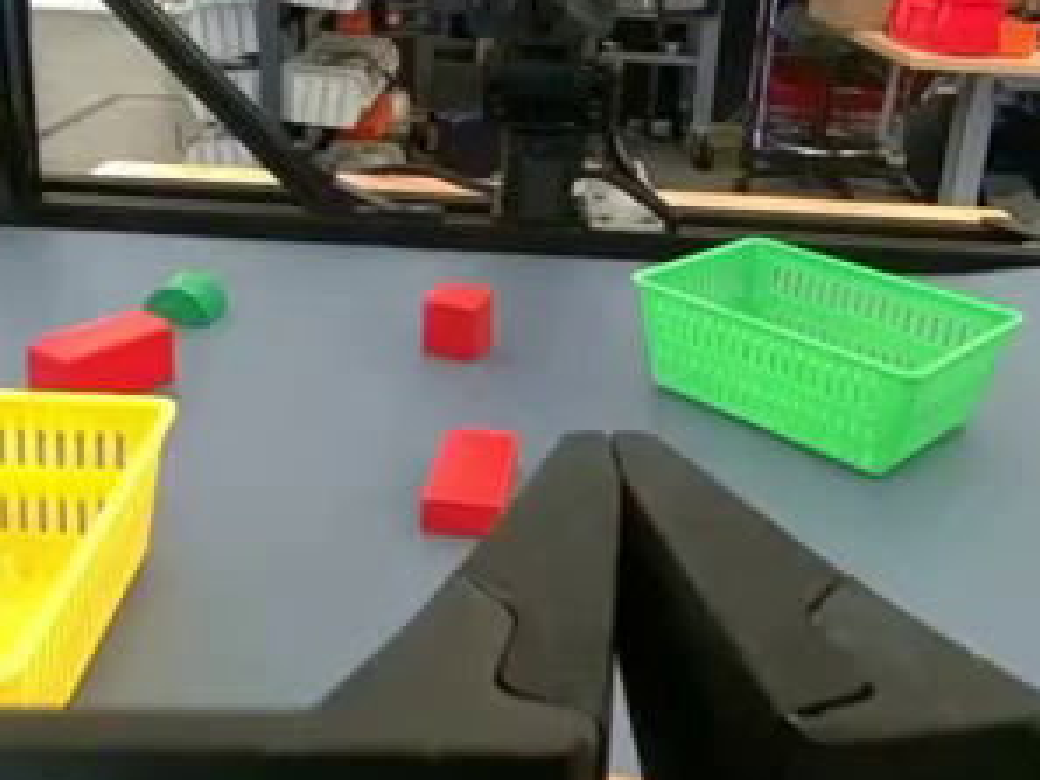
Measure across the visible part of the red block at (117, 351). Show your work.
Physical size ≈ 6.3 cm
Endpoints: (29, 351), (173, 351)
Size in pixels = 173 - 29 = 144 px
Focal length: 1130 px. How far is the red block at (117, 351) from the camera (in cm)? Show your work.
Depth = focal length · physical size / size in pixels = 1130 · 6.3 / 144 = 49.4 cm
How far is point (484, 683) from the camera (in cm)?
5.9
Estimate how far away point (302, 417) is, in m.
0.505
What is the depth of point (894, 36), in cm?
269.3
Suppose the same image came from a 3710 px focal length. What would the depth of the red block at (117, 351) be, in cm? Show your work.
Depth = focal length · physical size / size in pixels = 3710 · 6.3 / 144 = 162.3 cm
